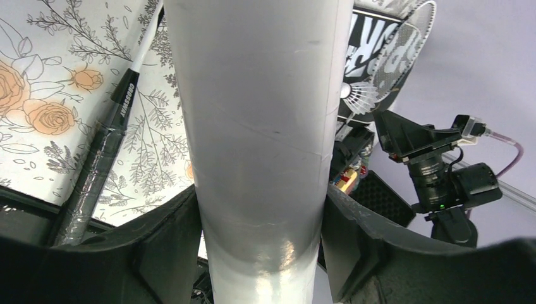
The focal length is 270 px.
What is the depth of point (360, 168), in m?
0.740
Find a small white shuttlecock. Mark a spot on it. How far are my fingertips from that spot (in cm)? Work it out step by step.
Where the fingertips would meet: pixel (265, 189), depth ≈ 14.9 cm
Small white shuttlecock: pixel (359, 92), depth ≈ 48.1 cm
Ahead = object depth - fingertip depth = 48.1 - 14.9 = 33.2 cm
Right of the fingertips ≈ 16.3 cm
Down from the fingertips ≈ -13.0 cm
Straight-line distance = √(ahead² + right² + down²) = √(33.2² + 16.3² + (-13.0)²) = 39.2 cm
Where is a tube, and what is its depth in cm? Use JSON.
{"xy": [259, 50], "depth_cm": 7.1}
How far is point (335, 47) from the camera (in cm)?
8.0
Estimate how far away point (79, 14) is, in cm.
18.0
